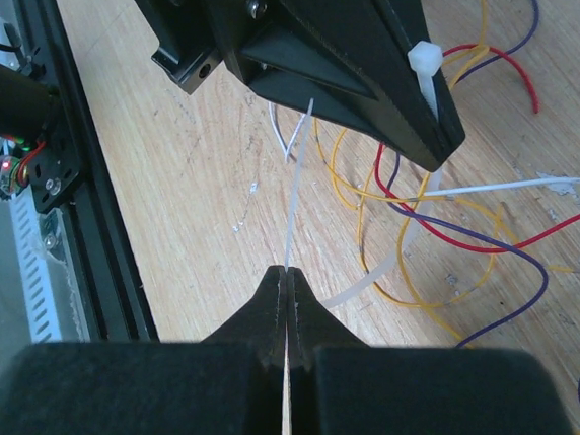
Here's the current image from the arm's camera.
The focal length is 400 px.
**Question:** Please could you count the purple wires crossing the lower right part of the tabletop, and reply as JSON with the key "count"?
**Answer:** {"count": 1}

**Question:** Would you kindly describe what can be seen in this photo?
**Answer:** A black gripper reaches over a light wooden surface, with a thin white strip near its tip. Another black mechanical part extends in from the top, and loose coloured wires lie tangled on the right. Along the left edge there is a dark frame with some more hardware beside it.

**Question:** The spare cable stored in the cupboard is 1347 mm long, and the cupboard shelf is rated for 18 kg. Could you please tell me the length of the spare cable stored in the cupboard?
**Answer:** The spare cable is 1347 mm long.

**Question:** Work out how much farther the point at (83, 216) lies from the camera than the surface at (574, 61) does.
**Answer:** 16.3 centimetres

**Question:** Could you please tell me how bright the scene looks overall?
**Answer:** Fairly bright and evenly lit

